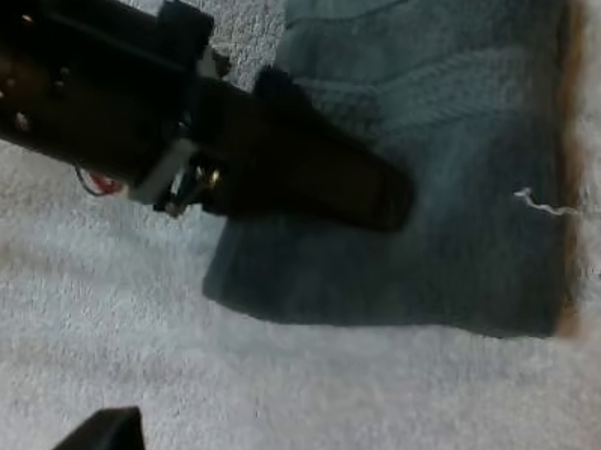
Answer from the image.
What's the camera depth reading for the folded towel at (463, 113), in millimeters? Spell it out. Three hundred thirty-three millimetres.
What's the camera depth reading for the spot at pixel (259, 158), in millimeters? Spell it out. Two hundred ninety-eight millimetres.
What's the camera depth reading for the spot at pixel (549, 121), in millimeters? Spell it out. Three hundred twenty-four millimetres.
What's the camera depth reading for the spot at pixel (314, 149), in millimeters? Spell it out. Three hundred eleven millimetres.
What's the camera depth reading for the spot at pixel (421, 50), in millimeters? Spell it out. Three hundred forty-eight millimetres.
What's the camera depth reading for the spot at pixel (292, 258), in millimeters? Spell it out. Three hundred fifty-eight millimetres.
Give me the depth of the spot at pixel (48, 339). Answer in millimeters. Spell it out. Four hundred thirty-six millimetres.
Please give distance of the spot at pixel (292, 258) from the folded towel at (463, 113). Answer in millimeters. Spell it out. Eighty-six millimetres.
